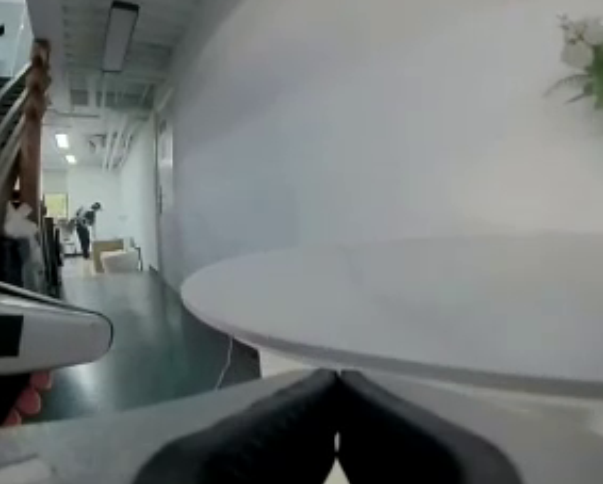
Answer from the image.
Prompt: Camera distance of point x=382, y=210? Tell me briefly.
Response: Point x=382, y=210 sits 89.1 cm from the camera.

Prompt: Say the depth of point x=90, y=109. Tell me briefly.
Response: The z-distance from the camera to point x=90, y=109 is 385.2 cm.

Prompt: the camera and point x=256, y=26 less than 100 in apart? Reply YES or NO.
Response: YES

